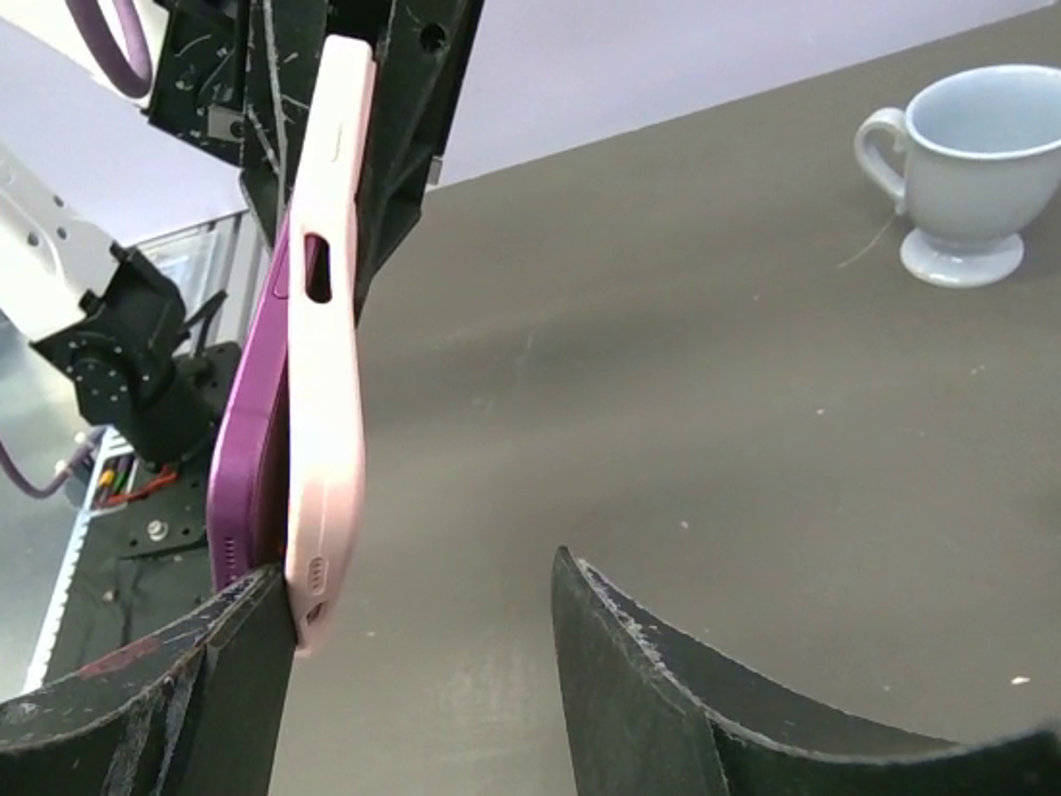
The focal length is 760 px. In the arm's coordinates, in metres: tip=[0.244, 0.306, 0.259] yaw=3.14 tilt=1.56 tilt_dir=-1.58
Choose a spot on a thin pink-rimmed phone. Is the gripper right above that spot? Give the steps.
Thin pink-rimmed phone: pixel (323, 377)
Where the gripper would land: (423, 572)
Gap right in the picture ~ -0.005 m
Gap up in the picture ~ 0.013 m
Picture right, in the arm's axes = (cos(yaw), sin(yaw)) = (cos(3.14), sin(3.14)) = (-1.000, 0.002)
Picture up, in the arm's axes = (-sin(yaw), cos(yaw)) = (-0.002, -1.000)
Move = gap right * picture right + gap up * picture up = -0.005 * (-1.000, 0.002) + 0.013 * (-0.002, -1.000) = (0.005, -0.013) m
Target = tip + move = (0.244, 0.306) + (0.005, -0.013) = (0.249, 0.293) m
Length of the move = sqrt(0.005**2 + (-0.013)**2) = 0.014 m
Lined up (within 0.02 m)? 0.014 < 0.02, so yes
